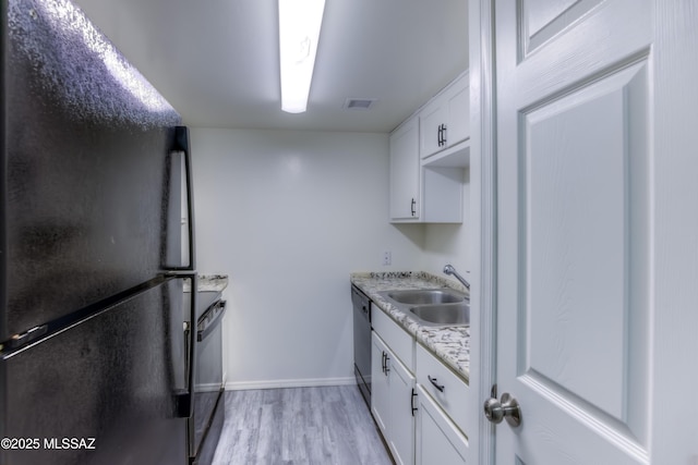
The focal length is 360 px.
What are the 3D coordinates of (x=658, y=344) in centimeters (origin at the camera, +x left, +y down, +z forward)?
(-44, 16, 51)

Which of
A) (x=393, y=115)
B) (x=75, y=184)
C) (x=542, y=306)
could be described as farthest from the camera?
(x=393, y=115)

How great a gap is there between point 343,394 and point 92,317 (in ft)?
9.23

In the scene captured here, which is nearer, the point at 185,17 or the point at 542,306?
the point at 542,306

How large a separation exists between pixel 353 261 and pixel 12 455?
290 centimetres

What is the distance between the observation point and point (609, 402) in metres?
0.59

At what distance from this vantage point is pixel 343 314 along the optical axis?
3.24m

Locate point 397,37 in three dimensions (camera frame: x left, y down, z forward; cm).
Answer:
(-22, -89, 162)

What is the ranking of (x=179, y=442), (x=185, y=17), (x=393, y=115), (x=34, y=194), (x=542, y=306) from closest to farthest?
(x=34, y=194) → (x=542, y=306) → (x=179, y=442) → (x=185, y=17) → (x=393, y=115)

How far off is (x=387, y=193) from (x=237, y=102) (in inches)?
59.9

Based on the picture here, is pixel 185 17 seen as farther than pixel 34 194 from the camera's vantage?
Yes

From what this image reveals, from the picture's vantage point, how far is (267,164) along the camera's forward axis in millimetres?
3145

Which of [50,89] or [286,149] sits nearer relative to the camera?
[50,89]

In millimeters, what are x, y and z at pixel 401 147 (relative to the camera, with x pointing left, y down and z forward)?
(-440, -708, 2953)

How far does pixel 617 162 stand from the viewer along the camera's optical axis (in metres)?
0.58

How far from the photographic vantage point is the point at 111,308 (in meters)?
0.60

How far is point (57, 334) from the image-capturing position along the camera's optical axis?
462 millimetres

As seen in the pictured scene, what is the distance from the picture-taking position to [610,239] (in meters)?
0.59

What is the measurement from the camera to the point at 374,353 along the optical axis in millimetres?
2447

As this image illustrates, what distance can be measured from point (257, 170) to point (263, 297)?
1.13 metres

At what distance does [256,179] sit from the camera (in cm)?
313

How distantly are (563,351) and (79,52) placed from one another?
97cm

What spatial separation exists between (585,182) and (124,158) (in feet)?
2.77
